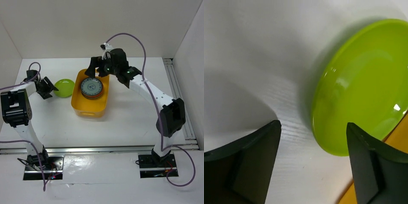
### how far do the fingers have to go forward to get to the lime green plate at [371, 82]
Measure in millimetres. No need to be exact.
~51 millimeters

